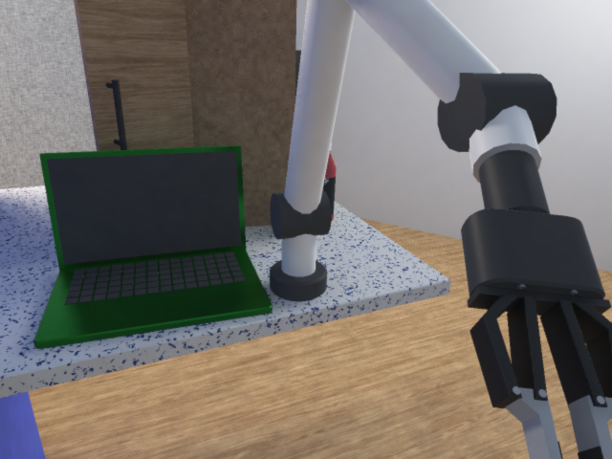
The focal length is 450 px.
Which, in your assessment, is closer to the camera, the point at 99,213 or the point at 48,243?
the point at 99,213

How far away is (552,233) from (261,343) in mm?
1891

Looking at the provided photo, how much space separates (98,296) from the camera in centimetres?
66.9

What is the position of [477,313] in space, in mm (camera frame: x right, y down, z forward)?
(910, 444, 2384)

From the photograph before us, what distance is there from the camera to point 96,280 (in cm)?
71.5

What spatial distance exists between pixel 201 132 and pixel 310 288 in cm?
40.0

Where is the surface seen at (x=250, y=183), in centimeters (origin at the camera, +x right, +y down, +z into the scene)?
(-11.6, -9.7, 93.7)

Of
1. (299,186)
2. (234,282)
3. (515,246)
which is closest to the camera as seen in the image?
(515,246)

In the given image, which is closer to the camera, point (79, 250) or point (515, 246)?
point (515, 246)

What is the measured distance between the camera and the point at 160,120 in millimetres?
815

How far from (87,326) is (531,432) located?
0.543 m

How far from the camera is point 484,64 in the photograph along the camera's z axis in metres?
0.406

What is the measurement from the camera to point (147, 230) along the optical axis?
30.49 inches

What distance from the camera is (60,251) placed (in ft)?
2.426

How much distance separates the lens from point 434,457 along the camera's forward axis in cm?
153.9

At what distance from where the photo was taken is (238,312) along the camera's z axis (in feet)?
2.116

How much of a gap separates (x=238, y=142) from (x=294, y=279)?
1.141 ft

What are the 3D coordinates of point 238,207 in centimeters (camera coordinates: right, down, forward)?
(-12.2, -4.1, 81.4)

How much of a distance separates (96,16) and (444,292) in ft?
2.355

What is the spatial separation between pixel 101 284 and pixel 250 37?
50.7 centimetres

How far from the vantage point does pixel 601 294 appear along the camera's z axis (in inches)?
11.64

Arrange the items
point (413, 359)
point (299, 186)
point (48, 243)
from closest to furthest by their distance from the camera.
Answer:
point (299, 186) → point (48, 243) → point (413, 359)

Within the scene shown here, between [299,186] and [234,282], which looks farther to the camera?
[234,282]
